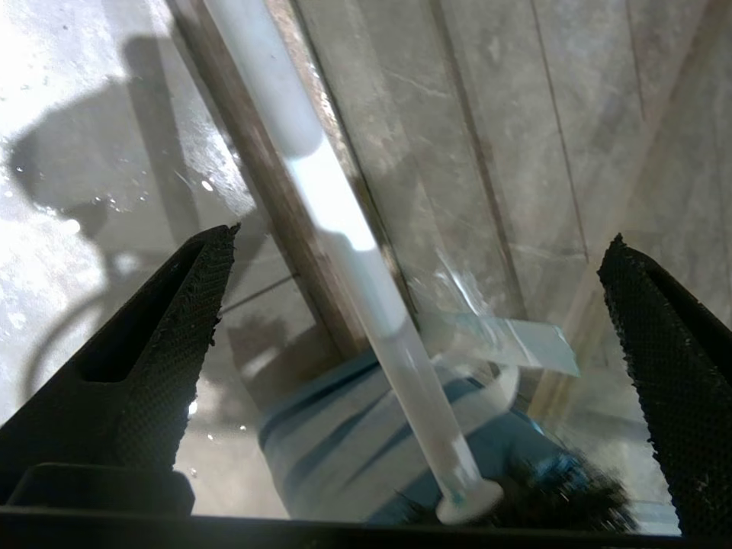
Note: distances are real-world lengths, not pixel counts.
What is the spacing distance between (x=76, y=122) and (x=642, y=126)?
0.365 meters

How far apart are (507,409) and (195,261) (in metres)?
0.141

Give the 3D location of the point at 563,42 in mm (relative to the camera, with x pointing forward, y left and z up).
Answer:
(317, -127, 150)

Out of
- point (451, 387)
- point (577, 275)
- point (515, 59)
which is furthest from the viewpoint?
point (577, 275)

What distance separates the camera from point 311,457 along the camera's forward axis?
0.212 metres

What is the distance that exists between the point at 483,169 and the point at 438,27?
9.0 cm

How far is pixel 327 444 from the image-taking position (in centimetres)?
21.4

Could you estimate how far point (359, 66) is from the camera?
0.276 m

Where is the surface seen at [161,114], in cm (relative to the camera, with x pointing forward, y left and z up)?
(25.3, 10.5, 8.2)

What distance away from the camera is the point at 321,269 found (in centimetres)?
30.3

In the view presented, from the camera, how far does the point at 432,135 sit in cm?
30.6

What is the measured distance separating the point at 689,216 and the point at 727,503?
0.396m

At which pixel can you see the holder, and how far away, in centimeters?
[332,443], 21.3 centimeters

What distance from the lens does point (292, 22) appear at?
0.255 metres

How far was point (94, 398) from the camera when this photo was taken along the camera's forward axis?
73mm

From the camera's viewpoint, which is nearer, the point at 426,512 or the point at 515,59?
the point at 426,512

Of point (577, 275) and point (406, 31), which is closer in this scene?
point (406, 31)

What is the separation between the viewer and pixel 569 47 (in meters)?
0.320
